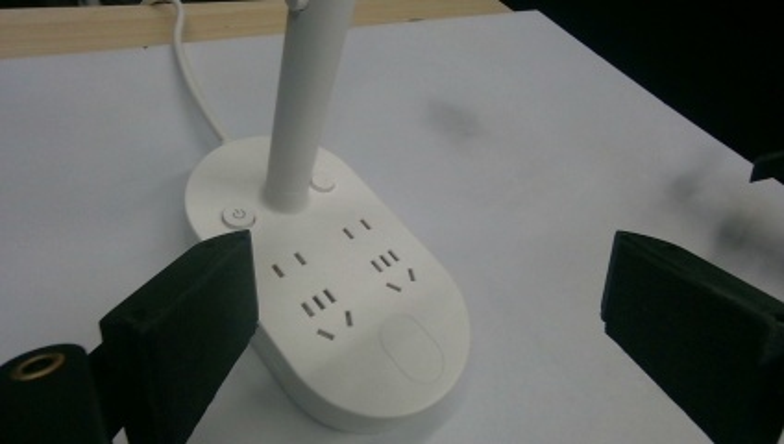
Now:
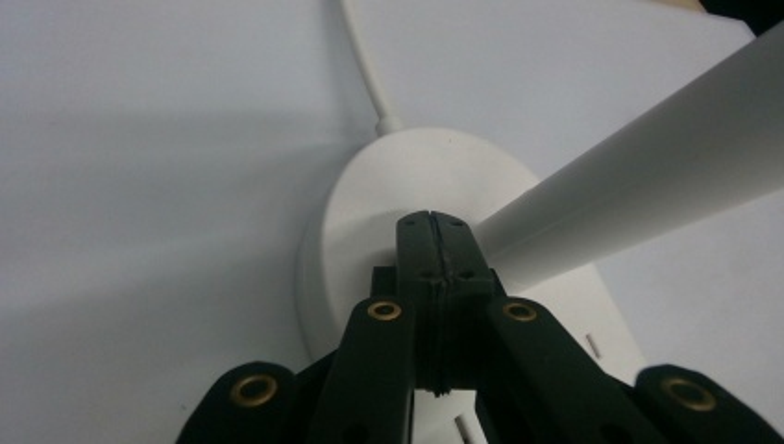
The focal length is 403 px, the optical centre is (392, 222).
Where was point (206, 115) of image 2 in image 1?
[116, 170]
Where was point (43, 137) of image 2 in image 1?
[25, 202]
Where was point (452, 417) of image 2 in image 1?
[270, 265]
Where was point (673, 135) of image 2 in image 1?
[279, 100]
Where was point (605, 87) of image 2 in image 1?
[408, 84]
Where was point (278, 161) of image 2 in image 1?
[167, 184]
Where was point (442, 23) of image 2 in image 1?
[269, 77]
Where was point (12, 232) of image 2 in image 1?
[22, 249]
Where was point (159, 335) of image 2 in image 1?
[115, 280]
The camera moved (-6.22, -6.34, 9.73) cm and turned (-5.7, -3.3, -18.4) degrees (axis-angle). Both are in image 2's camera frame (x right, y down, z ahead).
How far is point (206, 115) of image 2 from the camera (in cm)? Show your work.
Same point in image 1: (116, 170)
Lens distortion: small
Without the rotation = (116, 170) rotated by (5.7, 3.3, 18.4) degrees = (178, 51)
Shift in y = 51 - 115 = -64 px
Pixels from centre = 51 - 222 = -171 px
Depth = (focal length * move down - pixels from centre * move ahead) / shift = (403 * (-6.34) - (-171) * 9.73) / (-64) = (-2555.02 - (-1663.83)) / (-64) = -891.19 / (-64) = 13.9 cm
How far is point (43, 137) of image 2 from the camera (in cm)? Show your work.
Same point in image 1: (25, 202)
Lens distortion: small
Without the rotation = (25, 202) rotated by (5.7, 3.3, 18.4) degrees = (87, 55)
Shift in y = 55 - 137 = -82 px
Pixels from centre = 55 - 222 = -167 px
Depth = (focal length * move down - pixels from centre * move ahead) / shift = (403 * (-6.34) - (-167) * 9.73) / (-82) = (-2555.02 - (-1624.91)) / (-82) = -930.11 / (-82) = 11.3 cm
